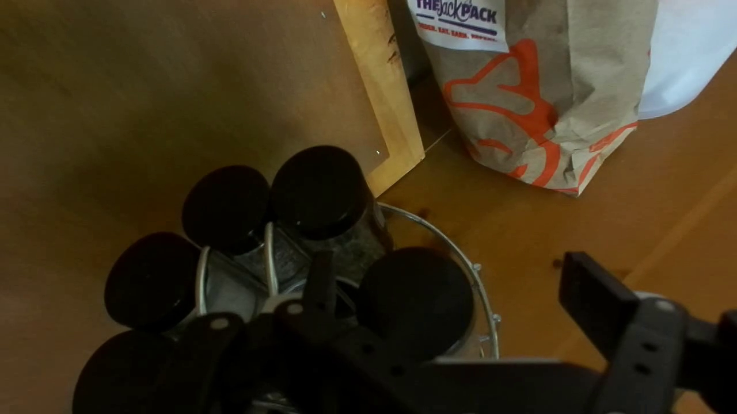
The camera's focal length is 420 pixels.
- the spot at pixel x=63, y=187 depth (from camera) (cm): 24
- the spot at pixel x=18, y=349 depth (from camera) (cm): 28
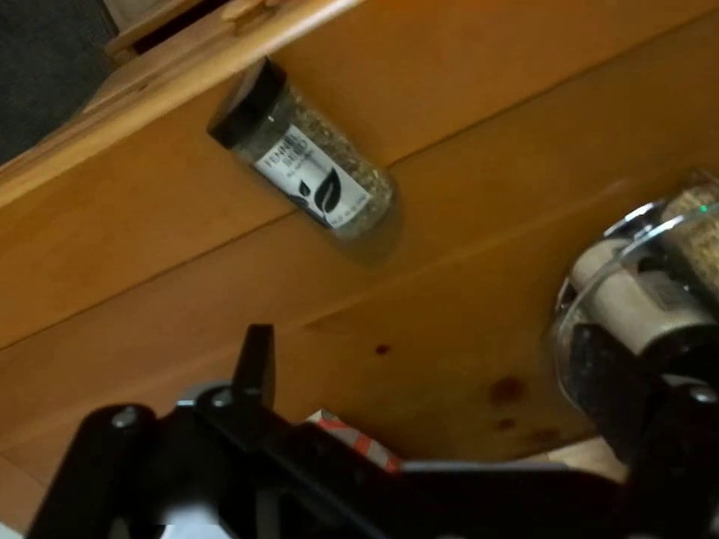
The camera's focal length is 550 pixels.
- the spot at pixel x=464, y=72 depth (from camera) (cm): 28
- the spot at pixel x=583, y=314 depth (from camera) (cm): 31
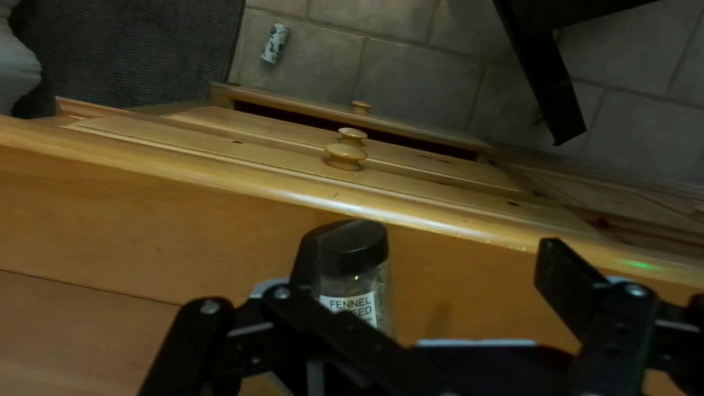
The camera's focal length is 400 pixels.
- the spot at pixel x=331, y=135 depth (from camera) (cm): 63
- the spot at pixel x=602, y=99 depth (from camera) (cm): 97
